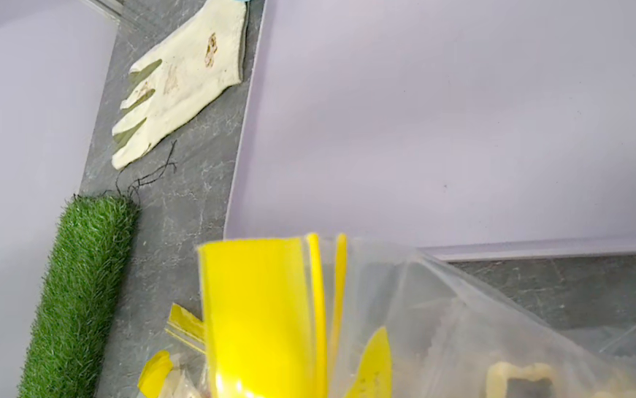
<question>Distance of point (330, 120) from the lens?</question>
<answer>roughly 380 millimetres</answer>
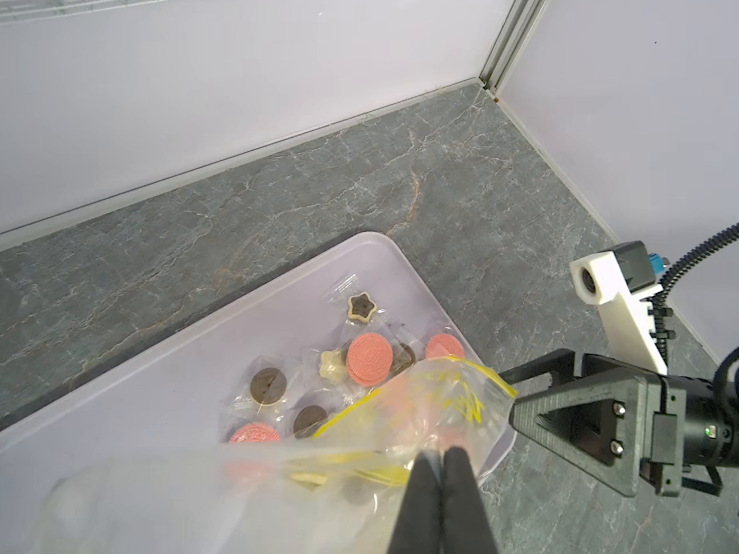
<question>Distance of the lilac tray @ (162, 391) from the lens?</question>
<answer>roughly 371 millimetres</answer>
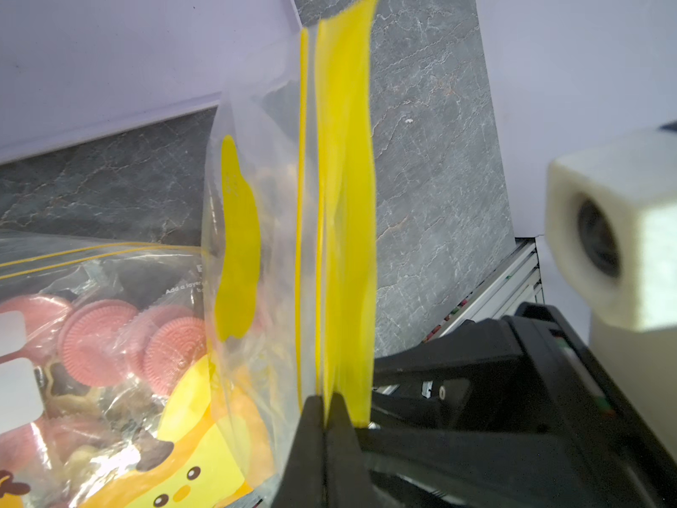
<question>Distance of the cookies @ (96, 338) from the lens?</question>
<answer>roughly 149 millimetres</answer>
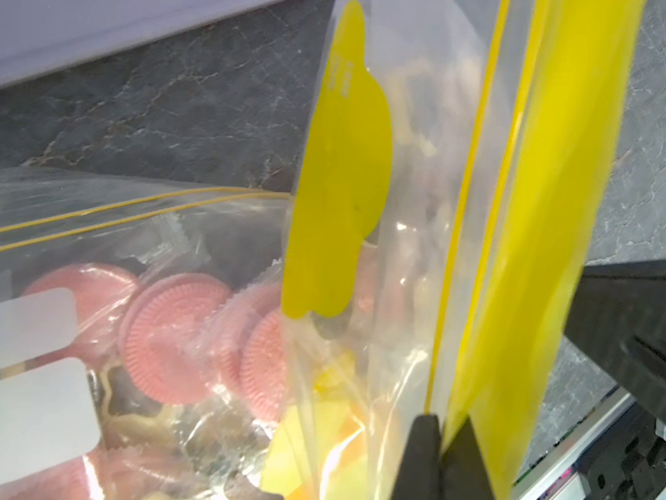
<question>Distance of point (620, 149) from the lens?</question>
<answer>roughly 257 millimetres</answer>
